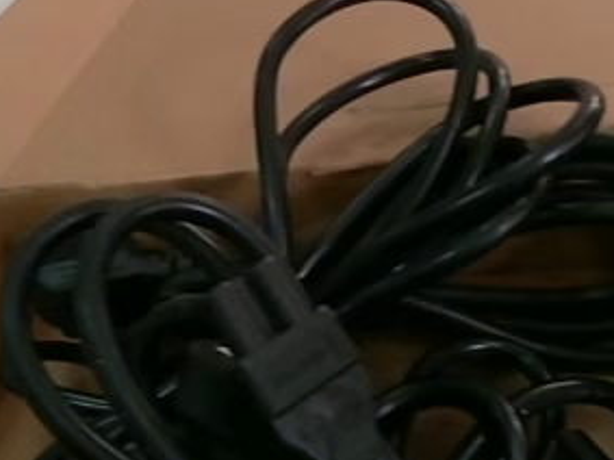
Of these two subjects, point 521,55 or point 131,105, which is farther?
point 131,105

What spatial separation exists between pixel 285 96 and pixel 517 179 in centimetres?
10.9

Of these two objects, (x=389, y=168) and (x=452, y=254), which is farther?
(x=389, y=168)

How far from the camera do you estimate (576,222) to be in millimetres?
224

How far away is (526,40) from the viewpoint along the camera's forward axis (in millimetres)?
281

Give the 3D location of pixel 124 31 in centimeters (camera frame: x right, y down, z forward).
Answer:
(-8.1, -8.8, 37.0)

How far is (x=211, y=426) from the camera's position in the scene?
0.484 feet

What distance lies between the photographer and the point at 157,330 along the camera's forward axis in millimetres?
237

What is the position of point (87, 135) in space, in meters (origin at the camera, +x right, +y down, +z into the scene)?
(-0.080, -0.035, 0.308)

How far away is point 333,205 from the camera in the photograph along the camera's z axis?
266 mm

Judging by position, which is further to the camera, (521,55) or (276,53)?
(521,55)

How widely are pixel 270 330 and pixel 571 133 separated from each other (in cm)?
10.2

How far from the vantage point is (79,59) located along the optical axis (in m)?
0.355

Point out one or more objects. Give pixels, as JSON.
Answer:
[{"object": "plugged cord", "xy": [315, 400]}]

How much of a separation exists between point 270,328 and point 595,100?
0.369ft

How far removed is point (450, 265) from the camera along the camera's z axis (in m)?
0.214

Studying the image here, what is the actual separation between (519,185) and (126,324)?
0.121 meters

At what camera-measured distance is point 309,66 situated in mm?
305
